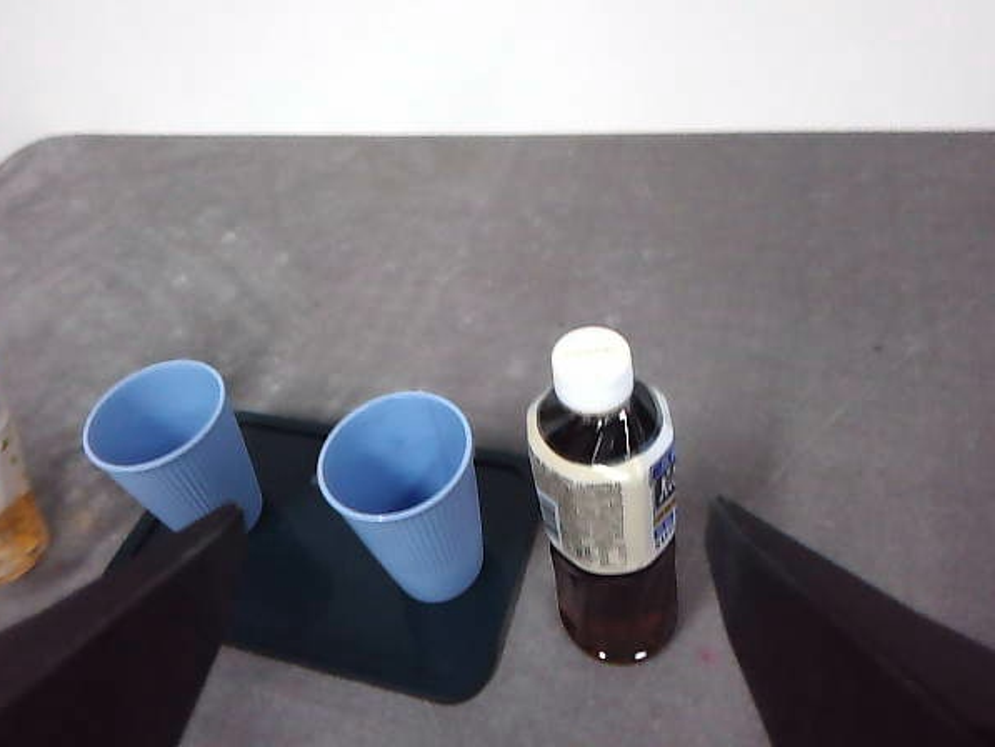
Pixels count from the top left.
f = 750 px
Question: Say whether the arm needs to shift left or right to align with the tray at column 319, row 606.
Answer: left

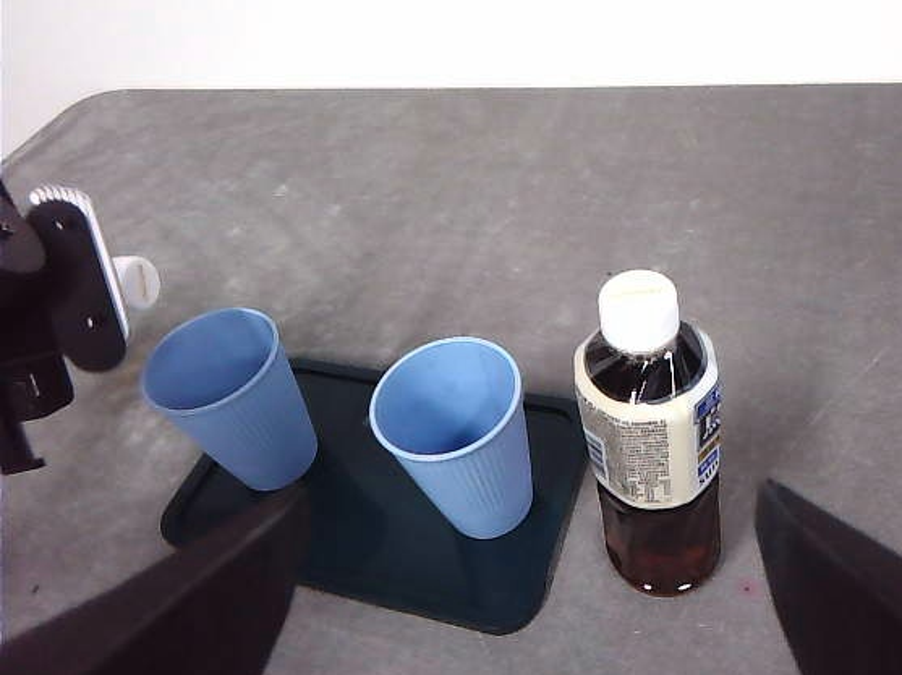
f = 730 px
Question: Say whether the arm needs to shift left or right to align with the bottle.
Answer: right

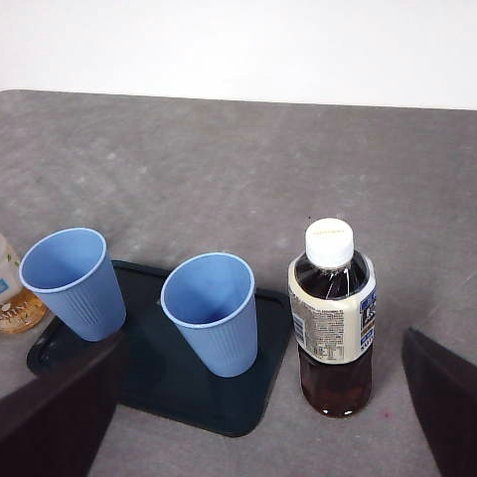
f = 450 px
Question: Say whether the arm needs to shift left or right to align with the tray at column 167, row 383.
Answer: left

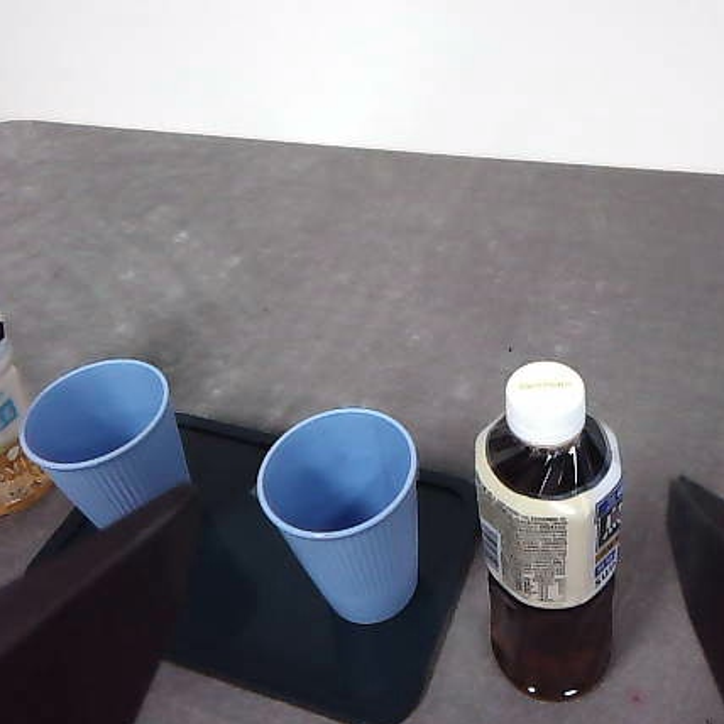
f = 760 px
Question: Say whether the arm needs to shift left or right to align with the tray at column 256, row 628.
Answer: left

